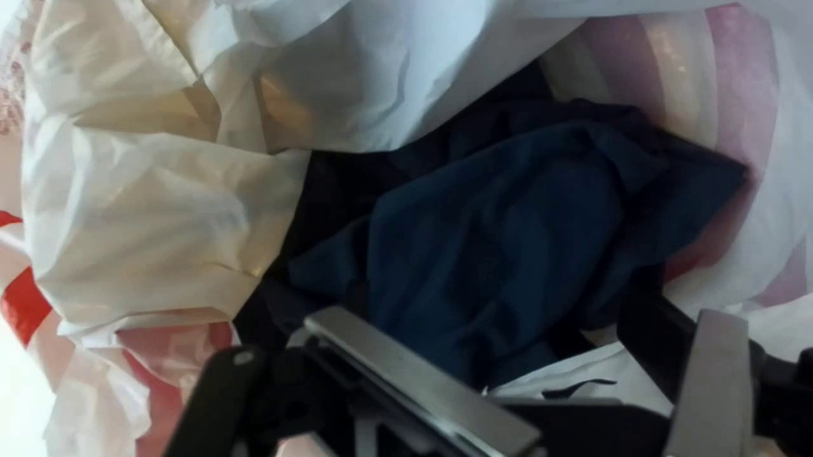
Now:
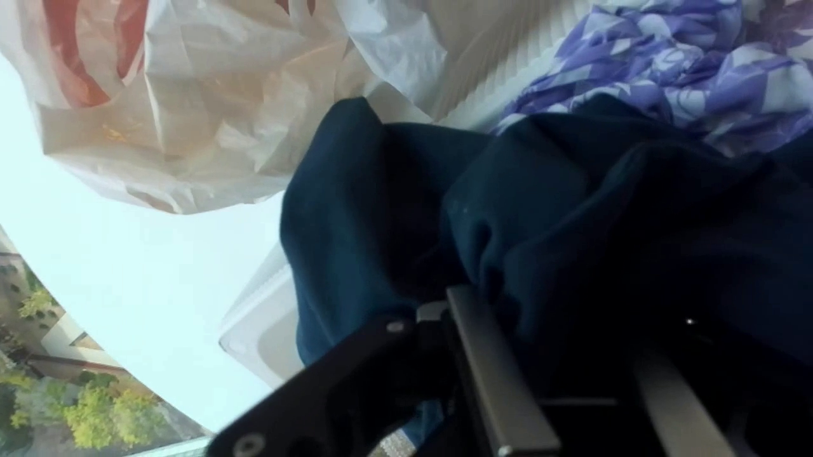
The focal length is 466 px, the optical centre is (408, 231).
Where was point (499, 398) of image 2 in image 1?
on the gripper
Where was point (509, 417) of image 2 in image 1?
on the gripper
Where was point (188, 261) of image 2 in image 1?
out of view
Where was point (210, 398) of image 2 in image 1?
out of view
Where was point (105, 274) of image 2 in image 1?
out of view
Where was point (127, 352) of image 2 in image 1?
out of view
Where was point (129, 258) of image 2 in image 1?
out of view
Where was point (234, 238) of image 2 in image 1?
out of view
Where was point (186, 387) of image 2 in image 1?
out of view
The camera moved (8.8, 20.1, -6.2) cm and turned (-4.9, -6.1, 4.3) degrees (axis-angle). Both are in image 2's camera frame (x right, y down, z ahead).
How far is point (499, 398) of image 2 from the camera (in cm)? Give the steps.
Same point in image 1: it moves with the camera, so can't triangulate
Depth by eye ≈ 8.4 cm
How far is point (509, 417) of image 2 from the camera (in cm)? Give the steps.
Same point in image 1: it moves with the camera, so can't triangulate
Depth by eye ≈ 8.0 cm
